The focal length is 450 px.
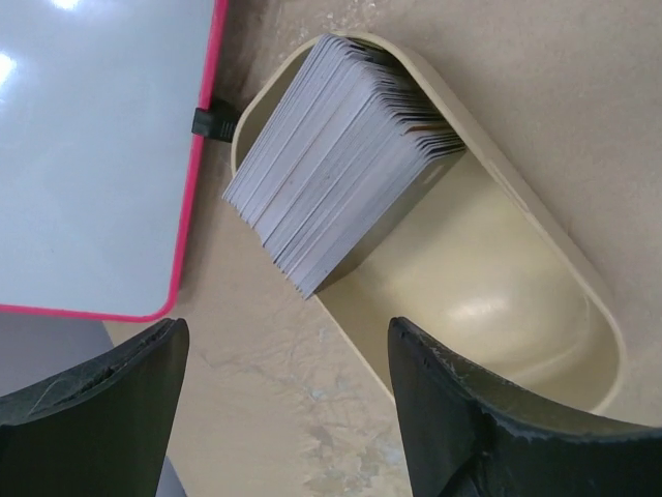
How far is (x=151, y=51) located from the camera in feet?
0.68

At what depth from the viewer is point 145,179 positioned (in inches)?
9.67

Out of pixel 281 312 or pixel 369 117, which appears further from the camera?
pixel 281 312

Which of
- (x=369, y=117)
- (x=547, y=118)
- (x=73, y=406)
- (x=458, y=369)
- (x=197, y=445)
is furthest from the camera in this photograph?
(x=197, y=445)

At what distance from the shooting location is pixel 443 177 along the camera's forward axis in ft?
0.70

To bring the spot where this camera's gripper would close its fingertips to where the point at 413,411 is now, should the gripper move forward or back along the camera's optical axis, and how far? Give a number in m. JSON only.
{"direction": "back", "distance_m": 0.033}

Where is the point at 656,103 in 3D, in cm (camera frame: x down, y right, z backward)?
(-5.5, 12.2, -17.2)

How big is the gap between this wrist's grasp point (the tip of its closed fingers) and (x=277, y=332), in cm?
14.8

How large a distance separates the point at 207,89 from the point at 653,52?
0.616 ft

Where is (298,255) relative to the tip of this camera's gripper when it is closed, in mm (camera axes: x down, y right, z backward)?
(-23, 1, -45)

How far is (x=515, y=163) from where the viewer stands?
0.651 ft

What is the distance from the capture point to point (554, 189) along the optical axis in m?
0.20

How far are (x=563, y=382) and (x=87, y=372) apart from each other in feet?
0.66

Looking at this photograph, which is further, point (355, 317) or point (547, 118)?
point (355, 317)

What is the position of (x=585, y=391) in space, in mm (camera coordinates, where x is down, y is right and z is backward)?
(60, 106, -189)

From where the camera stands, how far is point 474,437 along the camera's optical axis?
0.245 feet

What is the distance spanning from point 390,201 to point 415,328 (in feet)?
0.18

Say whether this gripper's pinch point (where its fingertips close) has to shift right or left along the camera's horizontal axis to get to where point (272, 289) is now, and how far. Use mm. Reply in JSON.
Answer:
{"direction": "left", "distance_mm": 23}

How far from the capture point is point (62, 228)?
25.3 cm

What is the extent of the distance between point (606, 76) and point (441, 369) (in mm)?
146

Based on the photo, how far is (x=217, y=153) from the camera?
26.5 centimetres

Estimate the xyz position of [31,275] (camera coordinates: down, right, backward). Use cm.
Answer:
(1.7, -18.9, -26.9)

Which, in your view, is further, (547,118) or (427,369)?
(547,118)

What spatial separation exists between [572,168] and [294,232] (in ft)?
0.39

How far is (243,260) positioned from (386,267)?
9.8cm

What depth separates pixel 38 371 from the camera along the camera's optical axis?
1.197ft

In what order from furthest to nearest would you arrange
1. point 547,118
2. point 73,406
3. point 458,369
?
point 547,118
point 458,369
point 73,406
